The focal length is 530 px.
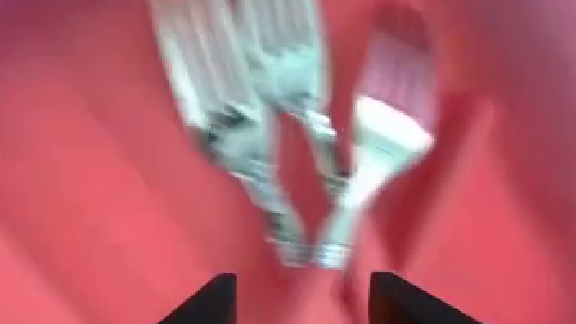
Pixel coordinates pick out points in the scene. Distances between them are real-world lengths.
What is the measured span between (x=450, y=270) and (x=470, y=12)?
101 mm

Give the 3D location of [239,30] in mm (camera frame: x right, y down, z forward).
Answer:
(-16, -43, 177)

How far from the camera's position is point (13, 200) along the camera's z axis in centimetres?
16.7

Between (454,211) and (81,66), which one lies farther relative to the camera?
(454,211)

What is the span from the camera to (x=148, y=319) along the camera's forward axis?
186 millimetres

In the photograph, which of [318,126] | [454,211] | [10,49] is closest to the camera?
[10,49]

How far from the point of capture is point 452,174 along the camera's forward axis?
207 millimetres

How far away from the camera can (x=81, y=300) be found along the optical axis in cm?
17.8

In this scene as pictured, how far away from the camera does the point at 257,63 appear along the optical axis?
180 millimetres

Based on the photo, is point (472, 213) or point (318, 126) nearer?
point (318, 126)

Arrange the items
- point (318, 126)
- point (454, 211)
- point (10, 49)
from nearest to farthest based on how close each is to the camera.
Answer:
1. point (10, 49)
2. point (318, 126)
3. point (454, 211)

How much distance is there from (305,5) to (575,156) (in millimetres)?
105

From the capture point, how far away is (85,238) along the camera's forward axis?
0.176 meters

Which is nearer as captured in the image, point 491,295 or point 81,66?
point 81,66

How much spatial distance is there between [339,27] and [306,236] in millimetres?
75

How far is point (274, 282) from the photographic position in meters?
0.199

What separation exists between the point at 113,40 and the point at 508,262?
180 millimetres

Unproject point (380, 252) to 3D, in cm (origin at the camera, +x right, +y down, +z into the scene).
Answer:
(3.4, 3.4, 19.5)

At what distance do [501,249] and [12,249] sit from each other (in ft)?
0.623

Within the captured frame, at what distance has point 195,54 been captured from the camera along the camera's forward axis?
175 mm

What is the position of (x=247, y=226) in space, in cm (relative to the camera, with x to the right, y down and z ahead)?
(-1.5, 2.4, 19.3)

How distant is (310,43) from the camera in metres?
0.182
